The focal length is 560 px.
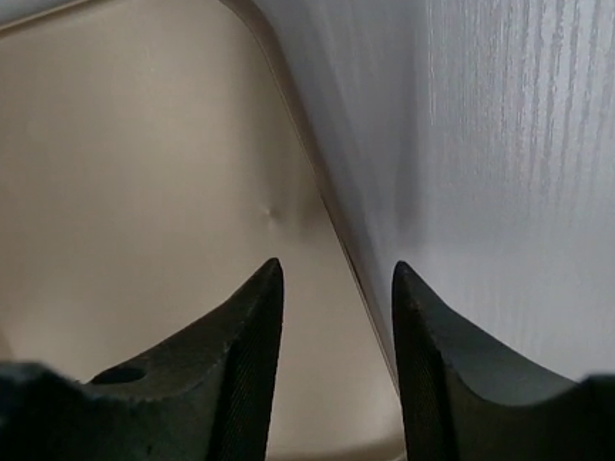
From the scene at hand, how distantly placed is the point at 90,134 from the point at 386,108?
0.256 feet

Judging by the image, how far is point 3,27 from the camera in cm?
13.7

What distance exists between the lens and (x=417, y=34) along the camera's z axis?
4.82 inches

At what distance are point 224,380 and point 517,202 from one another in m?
0.09

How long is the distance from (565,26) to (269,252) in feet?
0.32

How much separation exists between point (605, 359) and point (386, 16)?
123 millimetres

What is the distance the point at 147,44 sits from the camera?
0.438ft

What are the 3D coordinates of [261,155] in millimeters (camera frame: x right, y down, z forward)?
(-12, -19, 145)

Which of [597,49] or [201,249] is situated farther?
[201,249]

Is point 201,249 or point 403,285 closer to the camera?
point 403,285

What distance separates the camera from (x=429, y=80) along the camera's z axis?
0.13 m

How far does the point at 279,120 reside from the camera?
0.14 metres

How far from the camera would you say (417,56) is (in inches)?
4.92

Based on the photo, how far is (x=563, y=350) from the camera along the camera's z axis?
0.547 ft

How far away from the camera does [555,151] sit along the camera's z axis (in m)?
0.13

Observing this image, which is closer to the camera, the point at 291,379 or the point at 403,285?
the point at 403,285

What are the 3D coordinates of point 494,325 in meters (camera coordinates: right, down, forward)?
(0.056, 0.028, 0.165)

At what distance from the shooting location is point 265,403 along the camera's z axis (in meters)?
0.12

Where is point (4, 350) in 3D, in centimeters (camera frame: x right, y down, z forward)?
(-10.5, 4.2, 20.3)

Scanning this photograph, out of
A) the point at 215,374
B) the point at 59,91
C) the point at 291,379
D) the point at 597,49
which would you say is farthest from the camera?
the point at 291,379

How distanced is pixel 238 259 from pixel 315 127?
0.05 metres

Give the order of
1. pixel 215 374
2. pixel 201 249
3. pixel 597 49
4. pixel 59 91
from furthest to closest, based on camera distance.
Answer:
pixel 201 249 > pixel 59 91 > pixel 597 49 > pixel 215 374

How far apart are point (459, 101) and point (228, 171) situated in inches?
2.44
